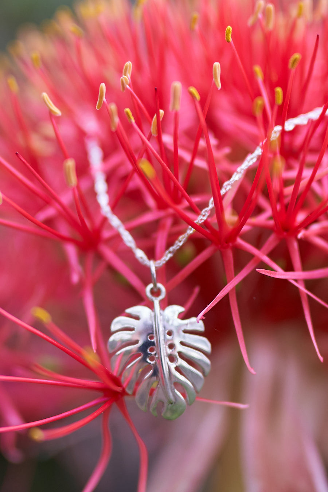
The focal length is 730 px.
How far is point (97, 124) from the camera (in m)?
0.141
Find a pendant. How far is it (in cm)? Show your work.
Location: (160, 355)
Endpoints: (154, 269), (177, 417)
Span in the image = sqrt((177 - 154)**2 + (417 - 269)**2) = 150 px
Real span ~ 2.2 cm
Distance = focal length * real span / span in the image = 730 * 2.2 / 150 = 10.7 cm
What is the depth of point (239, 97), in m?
0.131
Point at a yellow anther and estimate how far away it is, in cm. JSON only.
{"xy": [175, 96], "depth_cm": 10.5}
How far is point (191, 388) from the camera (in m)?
0.105
